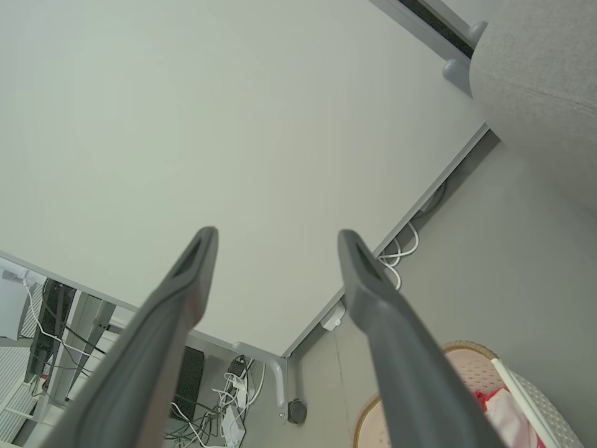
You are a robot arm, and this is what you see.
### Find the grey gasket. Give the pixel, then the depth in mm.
not in the image

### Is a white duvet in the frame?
no

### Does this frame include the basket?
yes

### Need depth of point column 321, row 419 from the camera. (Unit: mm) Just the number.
856

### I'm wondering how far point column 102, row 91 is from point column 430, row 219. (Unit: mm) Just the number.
850

